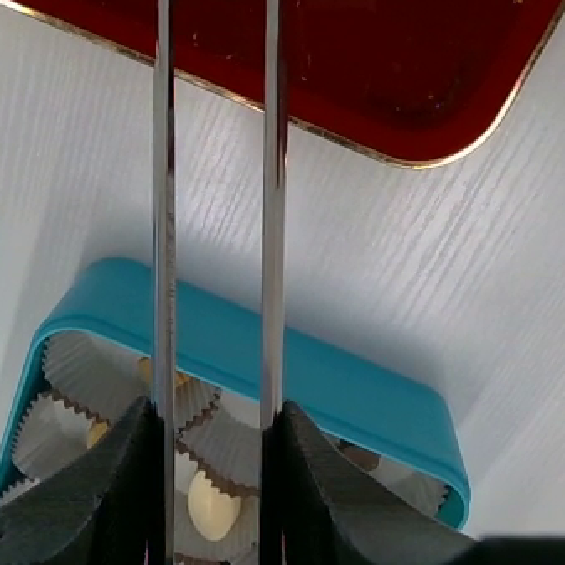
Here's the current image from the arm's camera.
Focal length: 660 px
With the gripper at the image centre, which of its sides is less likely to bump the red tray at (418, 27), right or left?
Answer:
left
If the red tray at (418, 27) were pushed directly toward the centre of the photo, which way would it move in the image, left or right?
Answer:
left
